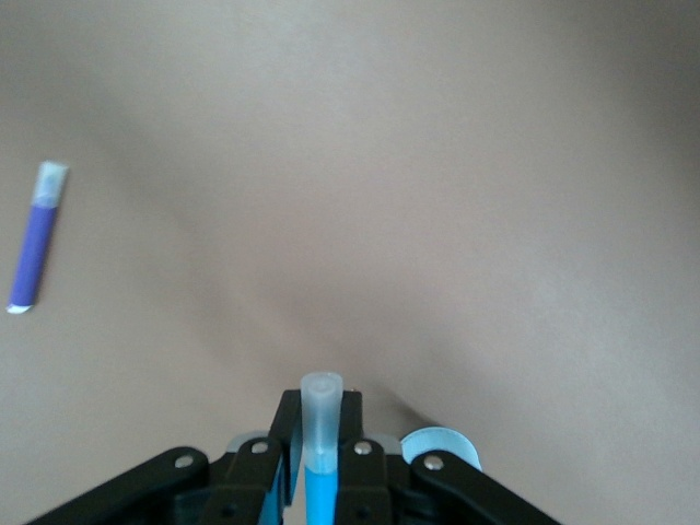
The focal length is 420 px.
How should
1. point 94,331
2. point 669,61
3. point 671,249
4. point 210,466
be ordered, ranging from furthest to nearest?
point 94,331 > point 671,249 > point 669,61 > point 210,466

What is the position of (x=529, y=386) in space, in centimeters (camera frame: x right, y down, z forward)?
(15.7, 10.8, 37.2)

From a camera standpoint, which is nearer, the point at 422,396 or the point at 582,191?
the point at 582,191

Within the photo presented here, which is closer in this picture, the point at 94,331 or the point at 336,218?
the point at 336,218

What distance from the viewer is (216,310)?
365 millimetres

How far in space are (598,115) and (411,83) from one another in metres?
0.149

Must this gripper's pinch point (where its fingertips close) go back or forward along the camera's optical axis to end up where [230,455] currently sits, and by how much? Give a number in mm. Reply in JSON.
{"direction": "back", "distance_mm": 43}

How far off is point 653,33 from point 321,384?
0.364m

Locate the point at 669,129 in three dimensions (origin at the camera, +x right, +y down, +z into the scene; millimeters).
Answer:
(250, -106, 330)

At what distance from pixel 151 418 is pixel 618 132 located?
468mm

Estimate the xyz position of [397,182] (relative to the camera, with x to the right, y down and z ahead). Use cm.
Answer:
(3.6, -6.6, 34.1)

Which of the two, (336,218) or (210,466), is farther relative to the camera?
(336,218)

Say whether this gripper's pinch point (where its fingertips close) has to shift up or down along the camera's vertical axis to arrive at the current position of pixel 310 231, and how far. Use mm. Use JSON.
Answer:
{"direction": "up", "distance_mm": 87}

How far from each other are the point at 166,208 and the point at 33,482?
11.86 inches

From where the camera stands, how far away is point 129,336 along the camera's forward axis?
371 mm

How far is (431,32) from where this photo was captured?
320 mm

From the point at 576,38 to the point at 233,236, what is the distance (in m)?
0.310

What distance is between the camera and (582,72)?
323 millimetres

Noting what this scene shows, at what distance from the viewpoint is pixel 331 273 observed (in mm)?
357

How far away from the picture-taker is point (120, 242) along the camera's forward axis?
0.355 m

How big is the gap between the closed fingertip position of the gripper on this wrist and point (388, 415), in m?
0.233

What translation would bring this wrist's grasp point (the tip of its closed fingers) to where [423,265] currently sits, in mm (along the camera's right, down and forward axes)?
(70, -59, 190)

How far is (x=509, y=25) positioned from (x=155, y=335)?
383mm

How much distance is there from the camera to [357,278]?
1.171 feet

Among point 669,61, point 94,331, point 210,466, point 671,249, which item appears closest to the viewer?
point 210,466

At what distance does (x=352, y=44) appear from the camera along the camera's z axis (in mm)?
323

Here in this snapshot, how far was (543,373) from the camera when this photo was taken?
37.0 cm
